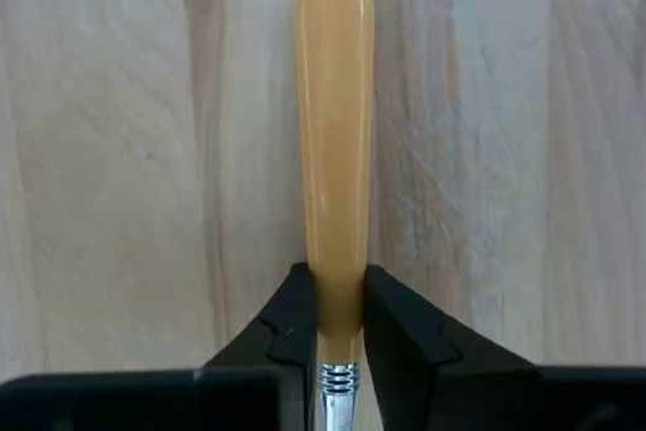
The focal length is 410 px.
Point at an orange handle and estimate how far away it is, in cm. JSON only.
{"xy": [334, 9], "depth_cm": 8.0}
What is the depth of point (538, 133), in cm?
8.9
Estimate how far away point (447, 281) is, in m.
0.098
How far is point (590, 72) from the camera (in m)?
0.086
